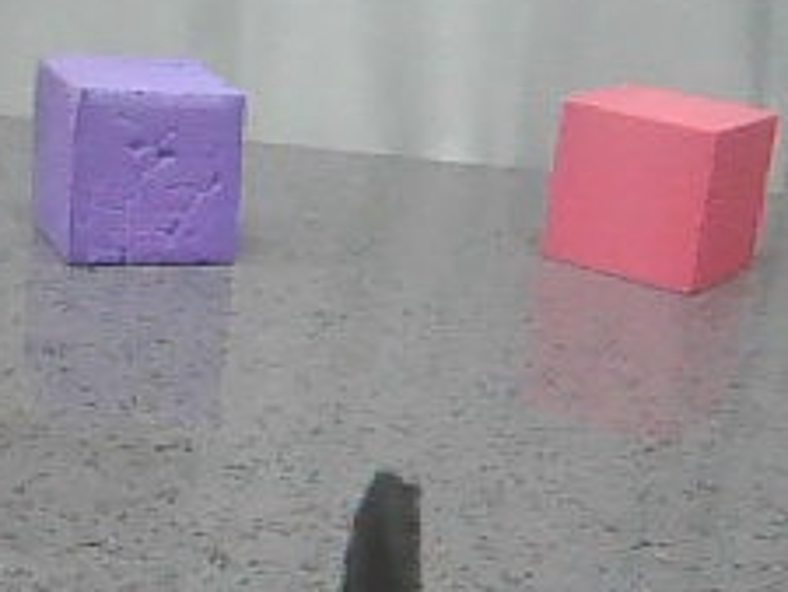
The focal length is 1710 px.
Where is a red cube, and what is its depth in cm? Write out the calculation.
Position in the image: (663, 169)
Edges: (556, 169), (762, 207)
Span in the image = √((762 - 556)² + (207 - 169)²) = 209 px
Actual span ≈ 8.0 cm
Depth = focal length · actual span / span in the image = 1710 · 8.0 / 209 = 65.5 cm
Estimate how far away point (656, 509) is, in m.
0.431
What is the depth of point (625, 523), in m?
0.422
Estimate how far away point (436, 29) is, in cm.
77.7
